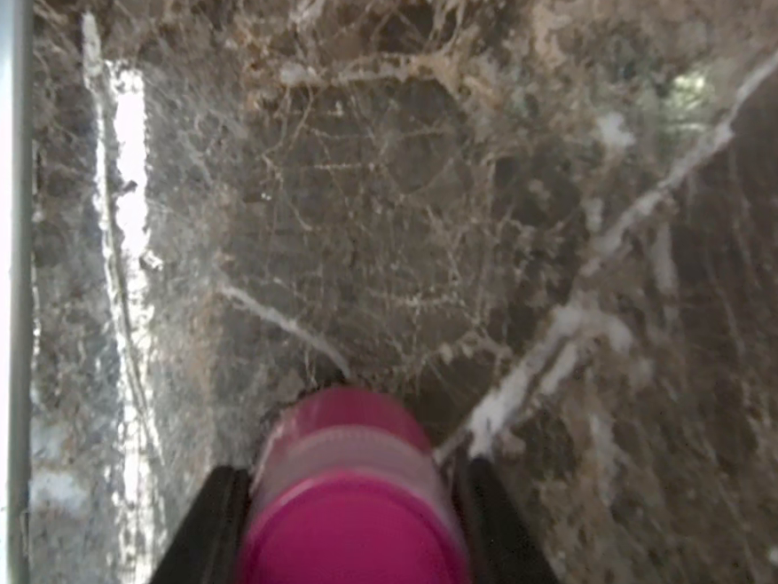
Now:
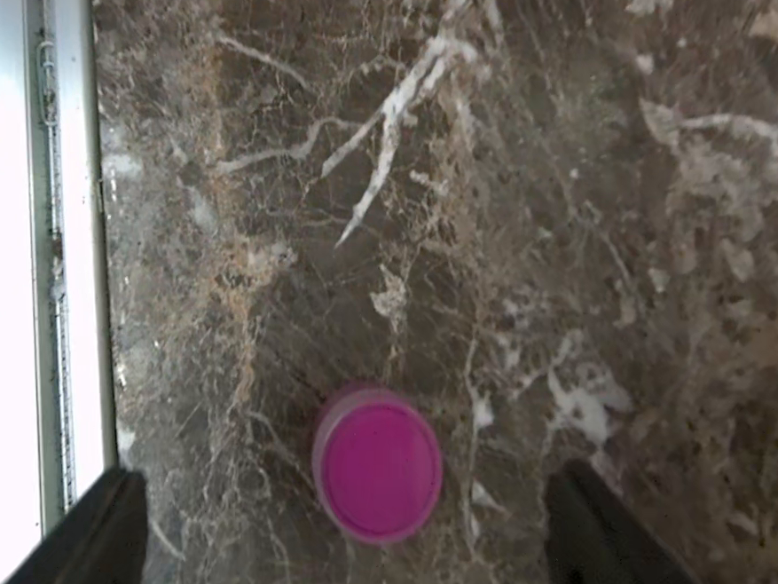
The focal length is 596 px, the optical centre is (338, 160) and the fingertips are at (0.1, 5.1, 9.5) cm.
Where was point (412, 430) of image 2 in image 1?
out of view
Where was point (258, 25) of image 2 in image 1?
[283, 269]
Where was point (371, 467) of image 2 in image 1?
out of view
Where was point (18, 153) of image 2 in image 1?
out of view
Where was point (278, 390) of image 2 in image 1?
out of view
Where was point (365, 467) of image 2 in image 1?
out of view
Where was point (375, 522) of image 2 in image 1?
out of view
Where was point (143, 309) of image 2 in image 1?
out of view
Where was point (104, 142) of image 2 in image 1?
[34, 450]
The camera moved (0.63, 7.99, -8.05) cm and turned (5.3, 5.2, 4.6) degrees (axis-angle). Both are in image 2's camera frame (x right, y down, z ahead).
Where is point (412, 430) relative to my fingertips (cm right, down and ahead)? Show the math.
Match in image 1: out of view, so can't triangulate
Depth ≈ 15.7 cm
Right of the camera ≈ 2.0 cm
Down from the camera ≈ 6.6 cm
From the fingertips = (right, down, depth) - fingertips = (2.0, 6.6, 15.7) - (0.1, 5.1, 9.5) = (1.9, 1.5, 6.2) cm
Is that point where the fingertips would close? no
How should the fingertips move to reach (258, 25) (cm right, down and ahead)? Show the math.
Match in image 1: (283, 269)
Lens distortion: small
Without the rotation = (283, 269) rotated by (-5.3, -5.2, -4.6) degrees = (238, 335)
Disparity in y = 335 - 25 = 310 px
Pixels from centre = 335 - 160 = 175 px
Depth = (focal length * move down - pixels from centre * move ahead) / disparity = (596 * 7.99 - 175 * (-8.05)) / 310 = (4762.04 - (-1408.75)) / 310 = 6170.79 / 310 = 19.9 cm
Right of the camera ≈ -2.7 cm
Down from the camera ≈ -4.2 cm
From the fingertips = (right, down, depth) - fingertips = (-2.7, -4.2, 19.9) - (0.1, 5.1, 9.5) = (-2.8, -9.3, 10.4) cm
Is that point where the fingertips would close? no
